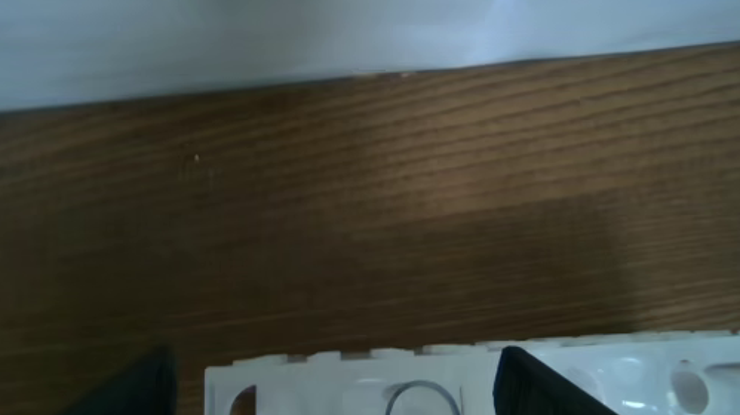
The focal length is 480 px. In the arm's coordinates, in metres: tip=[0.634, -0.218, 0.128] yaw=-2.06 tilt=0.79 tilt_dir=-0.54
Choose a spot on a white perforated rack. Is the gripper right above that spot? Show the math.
White perforated rack: pixel (693, 384)
Going straight down, the gripper lands at: (333, 371)
Error right in the image: about 0.098 m
Error up in the image: about 0.000 m
Image right, in the arm's axes = (cos(yaw), sin(yaw)) = (cos(-2.06), sin(-2.06)) = (-0.470, -0.883)
Image up, in the arm's axes = (-sin(yaw), cos(yaw)) = (0.883, -0.470)
Move = error right * image right + error up * image up = 0.098 * (-0.470, -0.883) + 0.000 * (0.883, -0.470) = (-0.046, -0.087) m
New position = tip + move = (0.634, -0.218) + (-0.046, -0.087) = (0.588, -0.305) m
Distance to move = sqrt((-0.046)^2 + (-0.087)^2) = 0.098 m
Lined up (within 0.02 m)? 0.098 >= 0.02, so no
